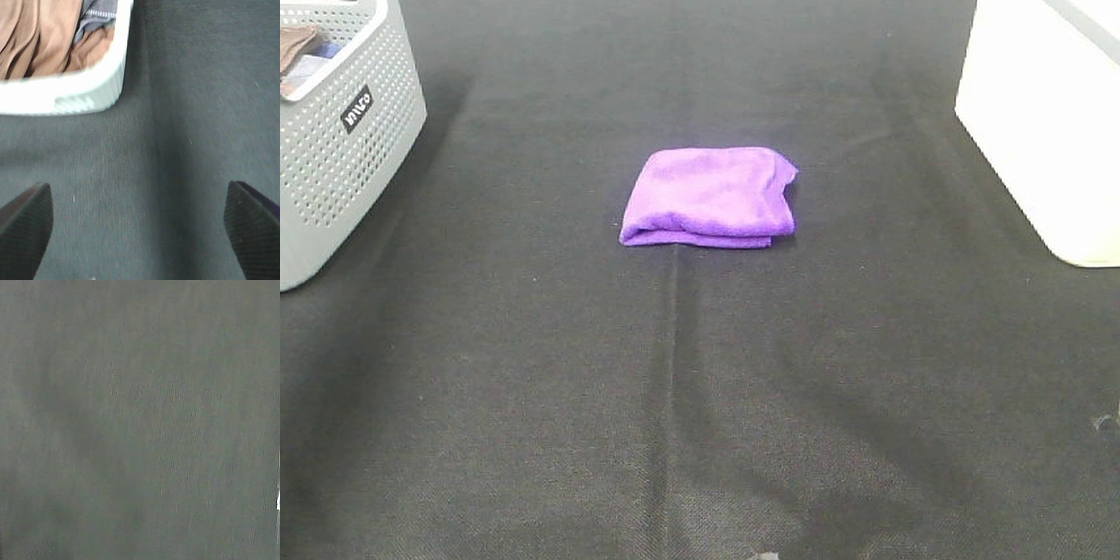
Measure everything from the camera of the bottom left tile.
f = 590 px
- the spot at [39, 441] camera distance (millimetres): 437
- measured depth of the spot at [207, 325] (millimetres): 434
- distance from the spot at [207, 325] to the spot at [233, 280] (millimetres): 38
